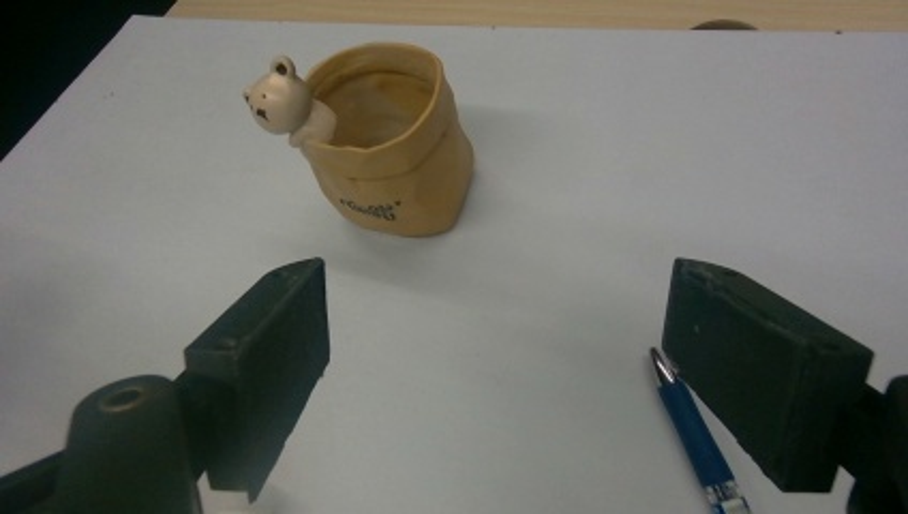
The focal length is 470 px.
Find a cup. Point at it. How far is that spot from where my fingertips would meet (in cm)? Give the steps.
Where the fingertips would meet: pixel (489, 291), depth ≈ 11.2 cm
Cup: pixel (390, 144), depth ≈ 19.2 cm
Ahead = object depth - fingertip depth = 19.2 - 11.2 = 8.0 cm
Right of the fingertips ≈ -3.4 cm
Down from the fingertips ≈ -5.5 cm
Straight-line distance = sqrt(ahead^2 + right^2 + down^2) = sqrt(8.0^2 + (-3.4)^2 + (-5.5)^2) = 10.3 cm
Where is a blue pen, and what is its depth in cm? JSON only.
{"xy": [692, 435], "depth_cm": 17.5}
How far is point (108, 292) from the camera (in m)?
0.30
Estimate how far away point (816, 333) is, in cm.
6.7
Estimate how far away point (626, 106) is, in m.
0.27
